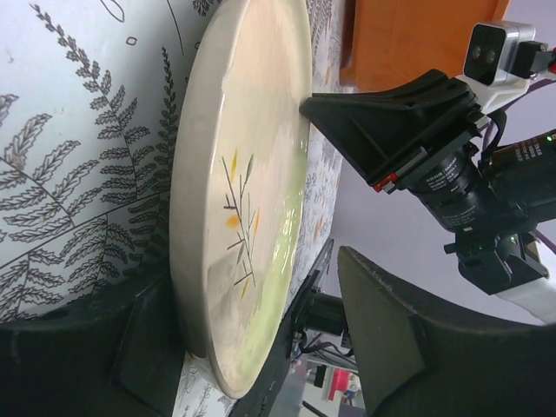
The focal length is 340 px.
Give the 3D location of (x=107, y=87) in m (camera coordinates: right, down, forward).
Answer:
(-0.043, -0.033, 0.090)

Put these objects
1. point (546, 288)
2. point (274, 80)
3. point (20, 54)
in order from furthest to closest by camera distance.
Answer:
point (546, 288)
point (274, 80)
point (20, 54)

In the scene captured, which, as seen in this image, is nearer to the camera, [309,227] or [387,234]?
[309,227]

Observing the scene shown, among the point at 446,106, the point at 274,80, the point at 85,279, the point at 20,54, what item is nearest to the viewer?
the point at 20,54

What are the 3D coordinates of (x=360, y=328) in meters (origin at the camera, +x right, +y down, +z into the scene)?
(0.030, 0.039, 0.113)

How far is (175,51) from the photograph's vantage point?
0.114 m

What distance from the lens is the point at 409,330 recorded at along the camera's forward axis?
0.238ft

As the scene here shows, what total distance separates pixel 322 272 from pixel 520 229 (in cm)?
47.7

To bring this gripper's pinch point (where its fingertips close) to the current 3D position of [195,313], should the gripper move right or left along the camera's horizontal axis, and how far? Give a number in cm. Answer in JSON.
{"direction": "left", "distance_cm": 2.2}

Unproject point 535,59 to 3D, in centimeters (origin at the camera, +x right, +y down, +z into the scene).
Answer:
(18.8, -10.8, 24.0)

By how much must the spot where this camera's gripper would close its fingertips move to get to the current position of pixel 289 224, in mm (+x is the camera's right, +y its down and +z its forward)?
(16, -8, 118)

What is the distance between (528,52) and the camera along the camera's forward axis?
24.0cm

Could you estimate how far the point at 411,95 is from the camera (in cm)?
26.8

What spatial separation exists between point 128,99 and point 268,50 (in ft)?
0.314

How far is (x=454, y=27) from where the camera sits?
1.208 ft

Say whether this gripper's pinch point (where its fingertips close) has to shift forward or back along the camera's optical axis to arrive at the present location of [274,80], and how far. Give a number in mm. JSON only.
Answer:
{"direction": "forward", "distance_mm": 37}

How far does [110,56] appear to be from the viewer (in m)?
0.089

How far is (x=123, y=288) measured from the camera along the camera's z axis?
0.093 meters

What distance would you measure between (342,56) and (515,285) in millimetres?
344

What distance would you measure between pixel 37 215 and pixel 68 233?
10mm

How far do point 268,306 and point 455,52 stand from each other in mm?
358

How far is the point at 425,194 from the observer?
297 millimetres

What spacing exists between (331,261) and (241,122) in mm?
730

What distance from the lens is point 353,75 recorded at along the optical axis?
18.24 inches

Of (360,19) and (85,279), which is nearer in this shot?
(85,279)

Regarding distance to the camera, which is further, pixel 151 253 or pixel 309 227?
pixel 309 227

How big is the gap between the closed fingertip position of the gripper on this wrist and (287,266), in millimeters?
122
